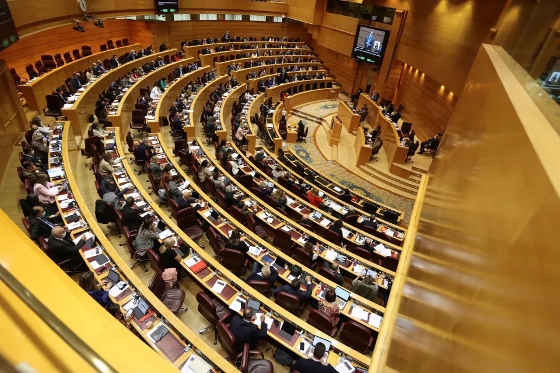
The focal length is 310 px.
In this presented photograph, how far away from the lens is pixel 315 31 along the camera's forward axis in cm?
2098

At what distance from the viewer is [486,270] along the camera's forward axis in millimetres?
1602

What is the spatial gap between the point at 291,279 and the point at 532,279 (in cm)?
436

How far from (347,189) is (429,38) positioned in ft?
27.4

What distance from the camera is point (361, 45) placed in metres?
16.8

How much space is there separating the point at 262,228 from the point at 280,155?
4557 mm

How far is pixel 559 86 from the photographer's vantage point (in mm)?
1847

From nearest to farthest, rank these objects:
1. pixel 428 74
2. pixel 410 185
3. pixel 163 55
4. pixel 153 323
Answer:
pixel 153 323 < pixel 410 185 < pixel 428 74 < pixel 163 55

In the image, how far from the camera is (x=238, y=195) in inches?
292

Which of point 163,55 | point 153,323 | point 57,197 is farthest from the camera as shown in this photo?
point 163,55

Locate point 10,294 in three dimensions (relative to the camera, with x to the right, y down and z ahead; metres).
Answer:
(-0.97, 0.39, 1.12)

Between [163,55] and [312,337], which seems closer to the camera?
[312,337]

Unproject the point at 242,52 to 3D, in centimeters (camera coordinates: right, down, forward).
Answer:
(-227, -820, 1902)

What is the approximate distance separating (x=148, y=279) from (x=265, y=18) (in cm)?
2172

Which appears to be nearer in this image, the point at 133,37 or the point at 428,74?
the point at 428,74

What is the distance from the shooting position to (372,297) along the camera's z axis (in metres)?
5.22

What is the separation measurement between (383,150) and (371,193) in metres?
2.97

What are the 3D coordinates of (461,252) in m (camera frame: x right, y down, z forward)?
(1.22, 0.45, 2.09)

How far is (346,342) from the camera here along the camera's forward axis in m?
4.59

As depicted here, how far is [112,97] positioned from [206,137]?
3.42 meters

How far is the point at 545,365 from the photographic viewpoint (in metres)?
0.98

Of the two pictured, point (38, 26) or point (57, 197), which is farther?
point (38, 26)

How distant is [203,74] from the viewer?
15.2 meters
